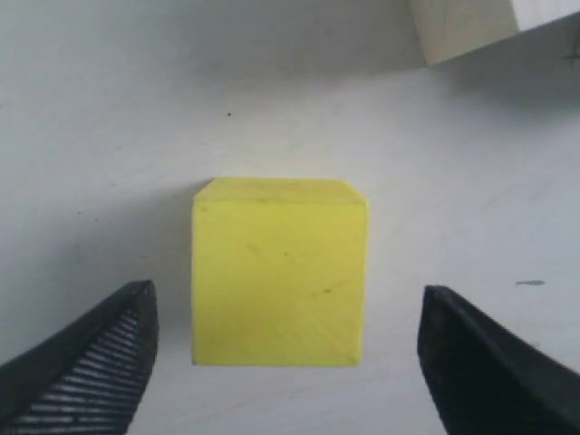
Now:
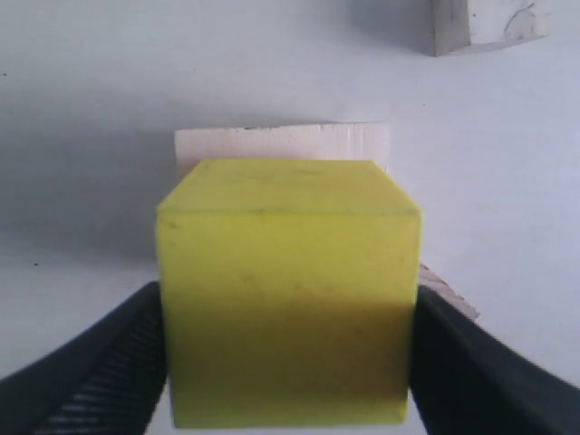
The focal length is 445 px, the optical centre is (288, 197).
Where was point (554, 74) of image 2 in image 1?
out of view
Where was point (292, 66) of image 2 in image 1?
out of view
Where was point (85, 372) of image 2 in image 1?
on the gripper
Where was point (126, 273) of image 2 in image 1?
[326, 96]
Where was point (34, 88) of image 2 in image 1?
out of view
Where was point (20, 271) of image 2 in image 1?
[212, 125]
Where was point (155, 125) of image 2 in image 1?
out of view
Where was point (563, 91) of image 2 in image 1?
out of view
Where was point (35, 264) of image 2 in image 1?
[226, 112]
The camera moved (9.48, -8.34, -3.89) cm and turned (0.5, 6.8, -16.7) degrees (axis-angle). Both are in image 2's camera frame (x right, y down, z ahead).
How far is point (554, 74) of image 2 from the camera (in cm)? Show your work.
Same point in image 1: out of view, so can't triangulate
Depth ≈ 25.4 cm
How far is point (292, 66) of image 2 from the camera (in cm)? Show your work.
Same point in image 1: out of view, so can't triangulate
Depth ≈ 23.9 cm
